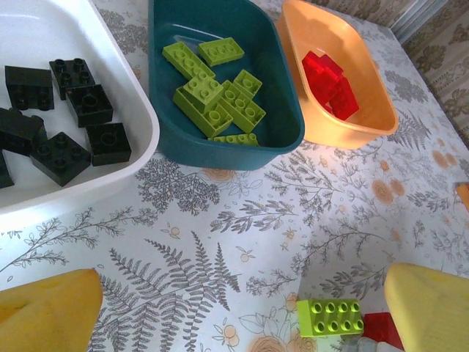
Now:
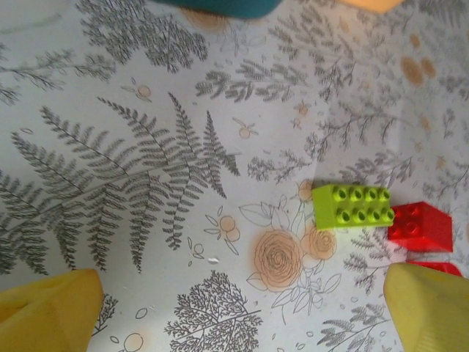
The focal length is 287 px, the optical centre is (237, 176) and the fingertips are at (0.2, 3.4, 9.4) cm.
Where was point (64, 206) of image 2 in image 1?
[118, 320]
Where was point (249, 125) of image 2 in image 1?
[248, 251]
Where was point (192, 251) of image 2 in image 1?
out of view
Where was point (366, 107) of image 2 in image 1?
[342, 227]
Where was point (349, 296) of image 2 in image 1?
out of view
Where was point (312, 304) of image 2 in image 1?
out of view
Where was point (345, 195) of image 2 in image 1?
[320, 308]
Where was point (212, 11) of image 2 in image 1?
[223, 168]
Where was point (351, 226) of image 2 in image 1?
[328, 334]
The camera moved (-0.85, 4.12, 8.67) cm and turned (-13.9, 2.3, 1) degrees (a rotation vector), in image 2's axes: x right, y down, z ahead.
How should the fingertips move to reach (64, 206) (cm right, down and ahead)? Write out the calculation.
In image 1: (118, 320)
Lens distortion: small
With the camera's turn undone = (118, 320) rotated by (13.9, -2.3, -1) degrees = (117, 244)
Shift in x = 117 - 64 = 53 px
Pixels from centre = 117 - 237 = -120 px
Depth = (focal length * move right - pixels from centre * move ahead) / shift = (287 * (-0.85) - (-120) * 8.67) / 53 = (-243.95 - (-1040.4)) / 53 = 796.45 / 53 = 15.0 cm
Right of the camera: about -9.2 cm
Down from the camera: about 1.6 cm
Offset = (right, down, depth) - fingertips = (-9.2, 1.6, 15.0) - (0.2, 3.4, 9.4) = (-9.4, -1.8, 5.6) cm
Between the fingers? no
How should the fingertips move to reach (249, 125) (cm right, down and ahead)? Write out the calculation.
In image 1: (248, 251)
Lens distortion: small
With the camera's turn undone = (248, 251) rotated by (13.9, -2.3, -1) degrees = (237, 180)
Shift in y = 180 - 125 = 55 px
Pixels from centre = 180 - 176 = 4 px
Depth = (focal length * move down - pixels from centre * move ahead) / shift = (287 * 4.12 - 4 * 8.67) / 55 = (1182.44 - 34.68) / 55 = 1147.76 / 55 = 20.9 cm
Right of the camera = (x - centre x) * depth / focal length = (249 - 237) * 20.9 / 287 = 0.9 cm
Down from the camera = (y - centre y) * depth / focal length = (125 - 176) * 20.9 / 287 = -3.7 cm
Offset = (right, down, depth) - fingertips = (0.9, -3.7, 20.9) - (0.2, 3.4, 9.4) = (0.7, -7.1, 11.5) cm
Between the fingers? no
